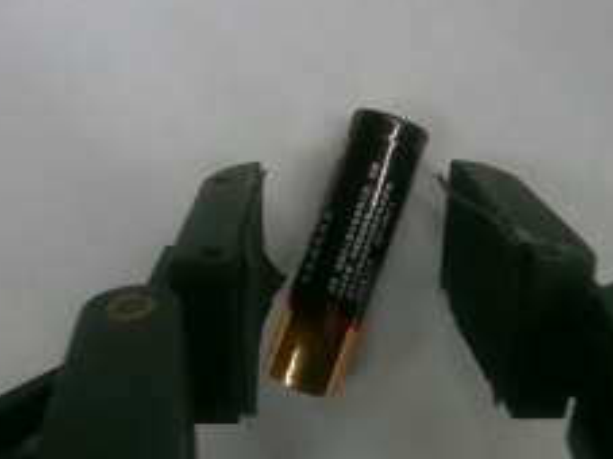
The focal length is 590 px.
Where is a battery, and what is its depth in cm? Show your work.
Location: (363, 203)
Edges: (298, 391), (391, 117)
Size in pixels = √((391 - 298)² + (391 - 117)²) = 289 px
True size ≈ 5.0 cm
Depth = focal length × true size / size in pixels = 590 × 5.0 / 289 = 10.2 cm
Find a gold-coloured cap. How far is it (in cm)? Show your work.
Location: (314, 344)
Edges: (295, 390), (329, 305)
Size in pixels = √((329 - 295)² + (390 - 305)²) = 92 px
True size ≈ 1.6 cm
Depth = focal length × true size / size in pixels = 590 × 1.6 / 92 = 10.3 cm
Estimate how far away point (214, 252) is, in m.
0.08
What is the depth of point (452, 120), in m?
0.11
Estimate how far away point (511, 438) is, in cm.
11.0
